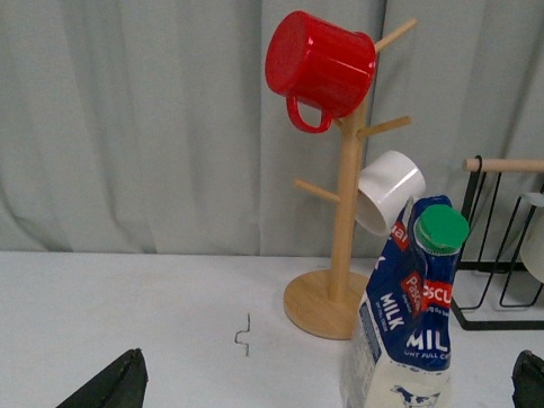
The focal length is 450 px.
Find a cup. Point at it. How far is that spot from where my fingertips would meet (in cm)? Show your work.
Where the fingertips would meet: at (319, 354), depth ≈ 10.2 cm
Cup: at (319, 63), depth ≈ 34.9 cm
Ahead = object depth - fingertip depth = 34.9 - 10.2 = 24.7 cm
Right of the fingertips ≈ 2.2 cm
Down from the fingertips ≈ -17.4 cm
Straight-line distance = √(ahead² + right² + down²) = √(24.7² + 2.2² + (-17.4)²) = 30.3 cm
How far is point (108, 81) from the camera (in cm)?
49.1
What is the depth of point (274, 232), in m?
0.601
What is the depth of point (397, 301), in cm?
34.1
